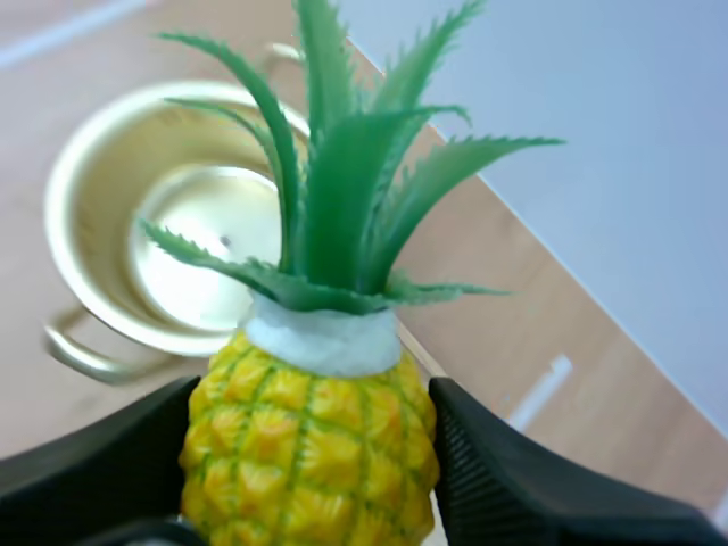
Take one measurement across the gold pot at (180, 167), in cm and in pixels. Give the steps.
Actual size: about 17.2 cm
Edges: (160, 85), (163, 363)
Size in pixels = sqrt((163 - 160)^2 + (363 - 85)^2) = 278 px
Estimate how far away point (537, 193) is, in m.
0.340
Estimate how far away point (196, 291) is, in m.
0.290
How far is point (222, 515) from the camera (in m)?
0.083
